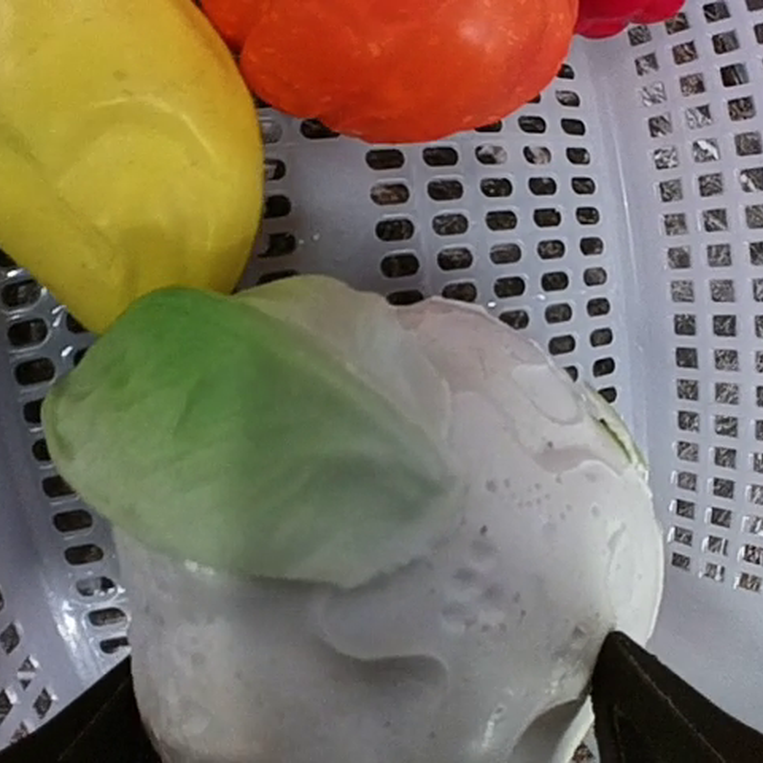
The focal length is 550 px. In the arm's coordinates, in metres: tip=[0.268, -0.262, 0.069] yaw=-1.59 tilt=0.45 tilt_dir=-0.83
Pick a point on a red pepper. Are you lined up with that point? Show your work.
Red pepper: pixel (388, 70)
Where the gripper would land: (321, 566)
Error right in the picture ~ 0.003 m
Error up in the picture ~ 0.108 m
Picture right, in the arm's axes = (cos(yaw), sin(yaw)) = (cos(-1.59), sin(-1.59)) = (-0.019, -1.000)
Picture up, in the arm's axes = (-sin(yaw), cos(yaw)) = (1.000, -0.019)
Move = error right * picture right + error up * picture up = 0.003 * (-0.019, -1.000) + 0.108 * (1.000, -0.019) = (0.108, -0.005) m
Goal = tip + move = (0.268, -0.262) + (0.108, -0.005) = (0.376, -0.267) m
Distance to move = sqrt(0.108**2 + (-0.005)**2) = 0.108 m
Lined up (within 0.02 m)? 0.108 >= 0.02, so no
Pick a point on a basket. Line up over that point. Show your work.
Basket: pixel (585, 234)
Where the gripper would land: (321, 566)
Error right in the picture ~ 0.084 m
Error up in the picture ~ 0.091 m
Picture right, in the arm's axes = (cos(yaw), sin(yaw)) = (cos(-1.59), sin(-1.59)) = (-0.019, -1.000)
Picture up, in the arm's axes = (-sin(yaw), cos(yaw)) = (1.000, -0.019)
Move = error right * picture right + error up * picture up = 0.084 * (-0.019, -1.000) + 0.091 * (1.000, -0.019) = (0.089, -0.086) m
Goal = tip + move = (0.268, -0.262) + (0.089, -0.086) = (0.357, -0.348) m
Distance to move = sqrt(0.089**2 + (-0.086)**2) = 0.124 m
Lined up before the move (within 0.02 m)? 0.124 >= 0.02, so no
